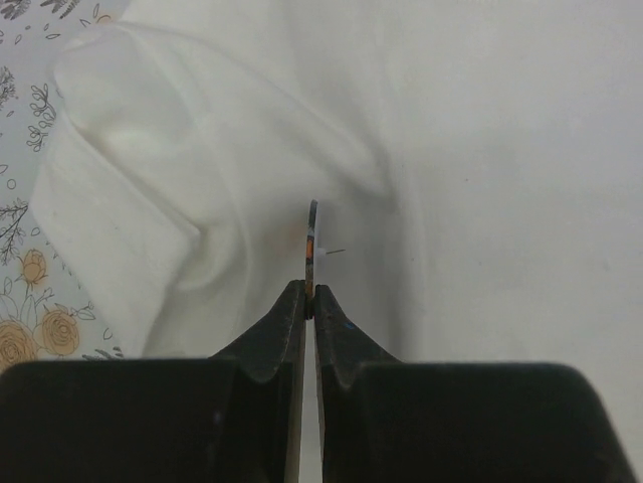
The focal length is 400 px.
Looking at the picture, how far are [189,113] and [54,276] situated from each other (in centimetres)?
12.4

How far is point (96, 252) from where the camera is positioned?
0.164m

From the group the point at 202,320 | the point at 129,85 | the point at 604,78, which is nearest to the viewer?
the point at 604,78

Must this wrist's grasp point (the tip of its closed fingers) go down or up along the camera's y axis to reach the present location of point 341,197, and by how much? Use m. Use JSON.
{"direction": "up", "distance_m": 0.037}

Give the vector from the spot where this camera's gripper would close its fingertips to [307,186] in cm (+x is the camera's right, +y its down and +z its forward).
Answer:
(-0.1, -4.2, 1.6)

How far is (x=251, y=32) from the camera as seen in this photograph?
0.548ft

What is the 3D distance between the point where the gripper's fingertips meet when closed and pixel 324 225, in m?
0.031

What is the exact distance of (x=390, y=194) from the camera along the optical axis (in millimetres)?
157

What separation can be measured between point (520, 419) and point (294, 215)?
0.142 m

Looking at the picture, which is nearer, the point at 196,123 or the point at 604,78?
the point at 604,78

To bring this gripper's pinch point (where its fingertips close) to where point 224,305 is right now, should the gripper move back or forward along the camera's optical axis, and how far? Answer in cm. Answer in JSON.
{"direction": "forward", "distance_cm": 3.3}

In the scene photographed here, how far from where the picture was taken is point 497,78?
0.142 m

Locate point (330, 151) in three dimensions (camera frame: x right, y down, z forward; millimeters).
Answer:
(7, -38, 162)

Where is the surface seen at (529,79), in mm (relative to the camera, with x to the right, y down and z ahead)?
(77, -59, 139)

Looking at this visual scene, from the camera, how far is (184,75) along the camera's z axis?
16.6 centimetres

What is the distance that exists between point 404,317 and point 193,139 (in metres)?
0.116

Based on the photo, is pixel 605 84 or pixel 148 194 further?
pixel 148 194

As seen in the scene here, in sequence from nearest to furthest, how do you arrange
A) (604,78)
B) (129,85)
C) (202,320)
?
1. (604,78)
2. (129,85)
3. (202,320)

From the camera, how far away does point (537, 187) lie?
0.463 feet

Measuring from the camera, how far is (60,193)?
15.7 centimetres

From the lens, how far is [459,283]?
0.499 feet

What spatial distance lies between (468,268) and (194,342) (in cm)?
12.9

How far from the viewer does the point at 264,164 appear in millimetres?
168

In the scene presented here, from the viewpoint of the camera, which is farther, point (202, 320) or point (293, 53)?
point (202, 320)

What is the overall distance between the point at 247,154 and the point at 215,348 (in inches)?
3.63

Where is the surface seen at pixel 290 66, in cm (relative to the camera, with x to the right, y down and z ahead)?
(-0.9, -7.4, 16.4)
